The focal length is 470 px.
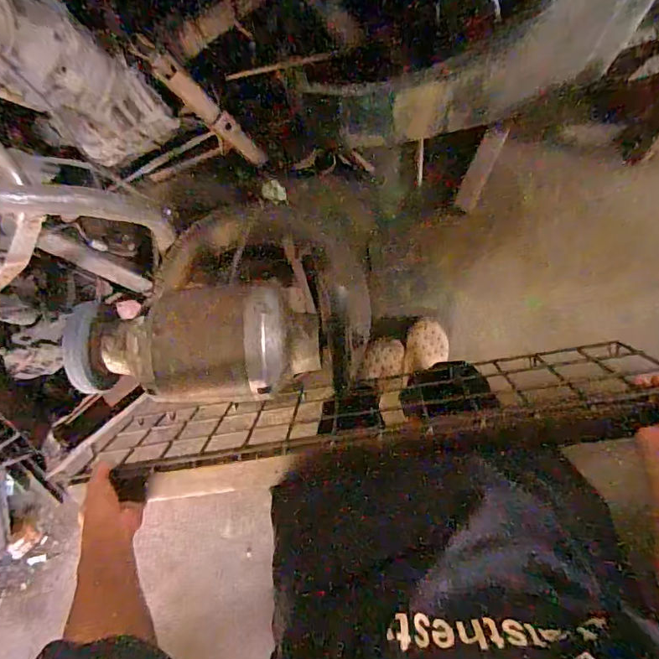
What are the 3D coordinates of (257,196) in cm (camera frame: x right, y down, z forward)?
(-17.7, -32.5, 113.5)

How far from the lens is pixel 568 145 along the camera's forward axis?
1057 millimetres

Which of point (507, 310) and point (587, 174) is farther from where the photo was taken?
point (507, 310)

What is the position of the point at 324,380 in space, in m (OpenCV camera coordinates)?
(-0.009, 0.068, 0.638)

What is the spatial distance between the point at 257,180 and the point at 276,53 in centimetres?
27.8

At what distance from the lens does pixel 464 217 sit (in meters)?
1.14

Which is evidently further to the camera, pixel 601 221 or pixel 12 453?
pixel 12 453

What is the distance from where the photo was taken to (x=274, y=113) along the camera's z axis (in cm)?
107.8

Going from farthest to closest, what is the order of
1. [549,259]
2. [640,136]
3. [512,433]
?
[549,259] > [640,136] > [512,433]

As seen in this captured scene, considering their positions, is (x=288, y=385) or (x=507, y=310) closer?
(x=288, y=385)

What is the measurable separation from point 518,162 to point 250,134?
61.0 cm

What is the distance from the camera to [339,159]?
113.9 centimetres

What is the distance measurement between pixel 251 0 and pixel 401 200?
1.726 feet

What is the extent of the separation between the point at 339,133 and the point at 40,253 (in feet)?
2.37

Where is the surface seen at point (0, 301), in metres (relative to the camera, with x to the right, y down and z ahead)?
(-0.657, -0.057, 0.902)

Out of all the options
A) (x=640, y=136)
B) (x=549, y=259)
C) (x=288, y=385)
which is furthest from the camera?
(x=549, y=259)

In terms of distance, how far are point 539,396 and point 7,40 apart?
86.0 cm

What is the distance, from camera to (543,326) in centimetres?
120.8

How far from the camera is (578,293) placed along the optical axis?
3.890ft

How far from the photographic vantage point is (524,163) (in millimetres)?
1064

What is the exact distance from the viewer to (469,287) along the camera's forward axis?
120.1 centimetres

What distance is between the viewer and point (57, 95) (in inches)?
30.14

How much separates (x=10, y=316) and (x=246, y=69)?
0.72 metres
